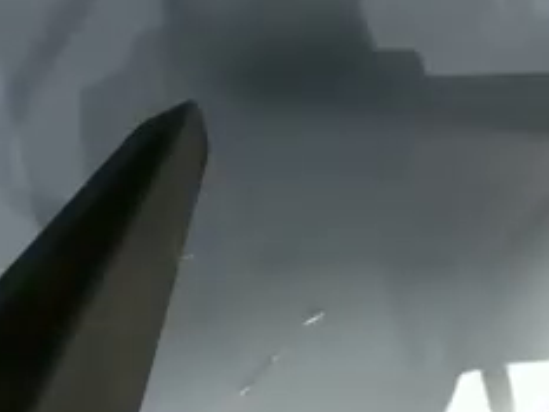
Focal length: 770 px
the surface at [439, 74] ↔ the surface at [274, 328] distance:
6 cm.
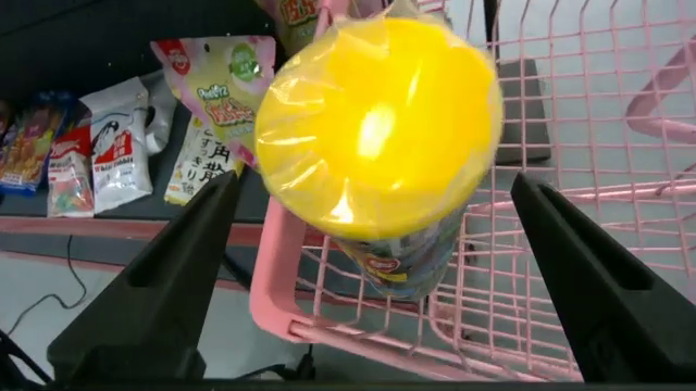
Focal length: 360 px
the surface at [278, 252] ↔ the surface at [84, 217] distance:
62 cm.
